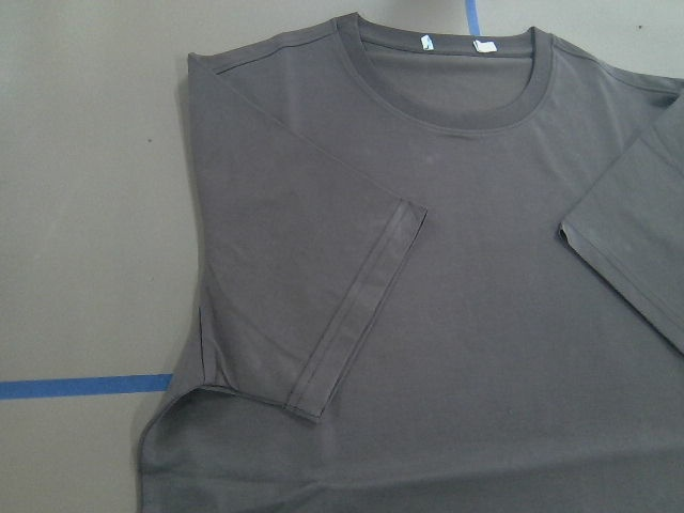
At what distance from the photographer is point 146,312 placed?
0.31m

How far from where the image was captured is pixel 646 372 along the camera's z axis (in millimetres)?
368

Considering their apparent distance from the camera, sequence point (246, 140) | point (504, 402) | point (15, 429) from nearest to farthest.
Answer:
point (15, 429), point (504, 402), point (246, 140)

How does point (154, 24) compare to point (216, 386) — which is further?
point (154, 24)

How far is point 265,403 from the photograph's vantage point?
31.0cm

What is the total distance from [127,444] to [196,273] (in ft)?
0.36

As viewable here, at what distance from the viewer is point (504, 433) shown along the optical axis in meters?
0.33

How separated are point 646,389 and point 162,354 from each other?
0.34m

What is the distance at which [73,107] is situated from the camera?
1.142 ft

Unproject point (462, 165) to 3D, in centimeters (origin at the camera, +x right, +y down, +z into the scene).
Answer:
(9.6, -7.6, 39.8)

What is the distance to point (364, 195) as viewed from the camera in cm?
37.1

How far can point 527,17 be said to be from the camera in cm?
47.0

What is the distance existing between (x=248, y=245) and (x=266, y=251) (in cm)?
1.3

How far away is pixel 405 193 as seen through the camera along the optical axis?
14.92 inches

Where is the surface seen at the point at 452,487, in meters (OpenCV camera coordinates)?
(0.070, 0.145, 0.314)

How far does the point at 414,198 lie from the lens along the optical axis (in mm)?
379

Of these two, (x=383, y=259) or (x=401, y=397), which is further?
(x=383, y=259)

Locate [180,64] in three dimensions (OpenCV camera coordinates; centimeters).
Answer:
(-12.3, -14.8, 37.7)

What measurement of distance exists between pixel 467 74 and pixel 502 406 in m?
0.28

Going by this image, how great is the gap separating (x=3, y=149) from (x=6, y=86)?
50 millimetres

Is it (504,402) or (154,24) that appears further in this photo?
(154,24)

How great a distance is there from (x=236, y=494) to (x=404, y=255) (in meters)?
0.19

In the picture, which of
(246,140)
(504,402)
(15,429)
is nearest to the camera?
(15,429)
